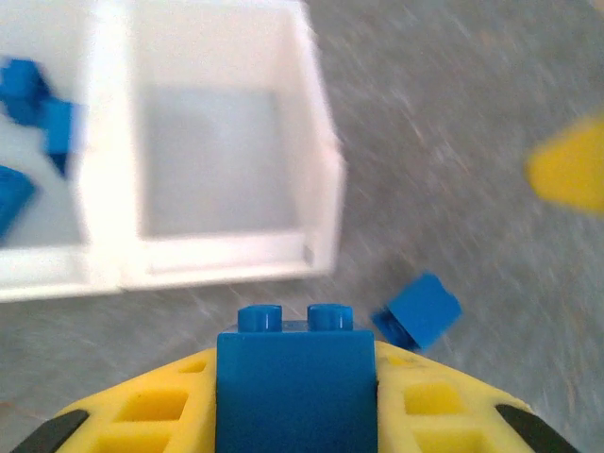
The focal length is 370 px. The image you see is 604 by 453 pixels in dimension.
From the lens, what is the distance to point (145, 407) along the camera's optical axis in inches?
2.56

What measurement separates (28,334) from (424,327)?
0.742ft

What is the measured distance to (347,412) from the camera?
2.76 inches

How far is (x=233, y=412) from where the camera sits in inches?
2.43

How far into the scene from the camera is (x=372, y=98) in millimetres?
334

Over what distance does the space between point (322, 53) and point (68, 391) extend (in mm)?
328

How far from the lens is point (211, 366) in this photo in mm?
79

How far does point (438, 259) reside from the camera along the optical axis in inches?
10.84

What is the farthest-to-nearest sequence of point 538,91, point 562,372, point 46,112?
point 538,91
point 562,372
point 46,112

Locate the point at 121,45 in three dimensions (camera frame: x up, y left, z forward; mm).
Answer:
(101, 98, 205)

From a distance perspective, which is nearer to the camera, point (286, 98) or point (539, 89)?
point (286, 98)

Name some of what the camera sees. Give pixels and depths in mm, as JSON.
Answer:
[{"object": "blue brick", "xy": [294, 382], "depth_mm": 71}, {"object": "tray", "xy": [316, 203], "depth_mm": 214}]

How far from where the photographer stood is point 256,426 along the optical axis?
0.230 ft

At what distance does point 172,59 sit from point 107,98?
10.0 cm

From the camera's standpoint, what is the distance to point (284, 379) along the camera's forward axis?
7.1 cm

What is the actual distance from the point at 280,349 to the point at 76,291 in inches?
6.51

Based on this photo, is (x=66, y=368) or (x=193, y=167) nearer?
(x=66, y=368)

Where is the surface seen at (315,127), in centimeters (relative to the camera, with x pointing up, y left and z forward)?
(5.6, -1.0, 20.8)
